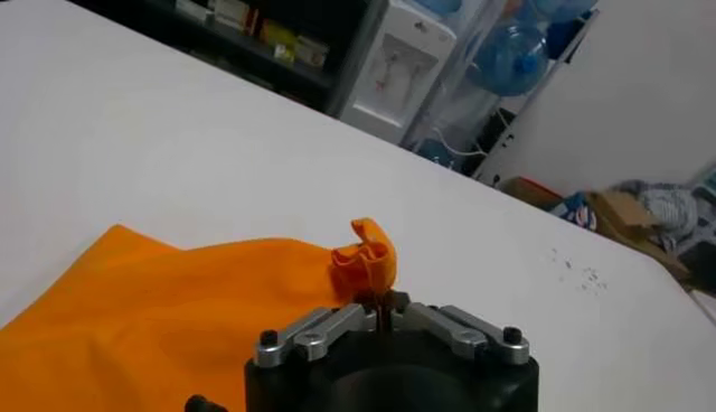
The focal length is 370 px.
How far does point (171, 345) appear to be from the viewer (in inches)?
9.49

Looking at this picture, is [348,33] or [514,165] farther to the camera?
[514,165]

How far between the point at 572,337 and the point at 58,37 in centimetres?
73.3

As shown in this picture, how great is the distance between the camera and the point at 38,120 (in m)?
0.34

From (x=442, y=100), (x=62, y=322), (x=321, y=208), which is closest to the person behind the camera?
(x=62, y=322)

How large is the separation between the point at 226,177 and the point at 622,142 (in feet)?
7.66

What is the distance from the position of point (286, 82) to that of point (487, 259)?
1.59 meters

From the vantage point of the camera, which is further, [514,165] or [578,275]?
[514,165]

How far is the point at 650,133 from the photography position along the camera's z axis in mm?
2008

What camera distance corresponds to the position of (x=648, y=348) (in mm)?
509

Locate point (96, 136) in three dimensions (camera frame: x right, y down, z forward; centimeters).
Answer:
(-25.9, -7.2, 35.6)

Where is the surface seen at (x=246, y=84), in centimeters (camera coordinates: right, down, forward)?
(-17.8, -19.3, 56.8)

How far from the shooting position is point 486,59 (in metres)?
1.48

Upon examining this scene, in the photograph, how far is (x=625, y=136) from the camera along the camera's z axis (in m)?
2.02

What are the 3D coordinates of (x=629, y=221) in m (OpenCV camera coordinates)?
(1.408, 0.062, 1.913)

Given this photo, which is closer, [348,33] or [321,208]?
[321,208]

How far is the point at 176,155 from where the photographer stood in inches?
15.15

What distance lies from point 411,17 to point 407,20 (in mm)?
16

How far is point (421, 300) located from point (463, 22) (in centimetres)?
166.7

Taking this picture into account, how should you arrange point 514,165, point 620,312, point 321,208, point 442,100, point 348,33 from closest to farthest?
point 321,208 < point 620,312 < point 348,33 < point 442,100 < point 514,165

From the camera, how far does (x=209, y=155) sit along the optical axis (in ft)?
1.34

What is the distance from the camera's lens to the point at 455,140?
6.771ft

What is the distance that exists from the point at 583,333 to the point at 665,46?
1.97 metres
